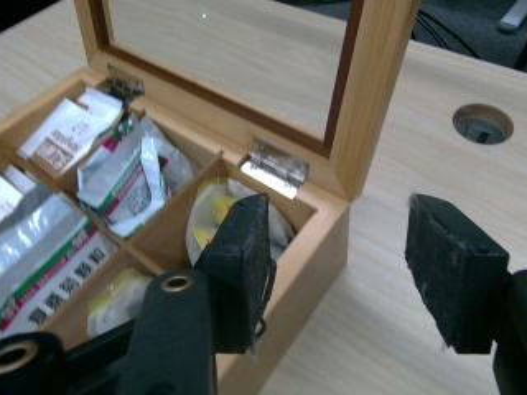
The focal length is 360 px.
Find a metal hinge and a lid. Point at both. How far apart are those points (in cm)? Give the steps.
Metal hinge: pixel (272, 167), depth ~ 19.7 cm
Lid: pixel (293, 68), depth ~ 36.6 cm
Gap in the image plane ~ 11.6 cm
Depth gap = 36.6 - 19.7 = 16.9 cm
Distance = sqrt(gap in the image plane**2 + depth gap**2) = sqrt(11.6**2 + 16.9**2) = 20.5 cm
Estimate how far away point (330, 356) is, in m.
0.21
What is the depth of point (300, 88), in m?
0.35
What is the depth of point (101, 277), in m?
0.17
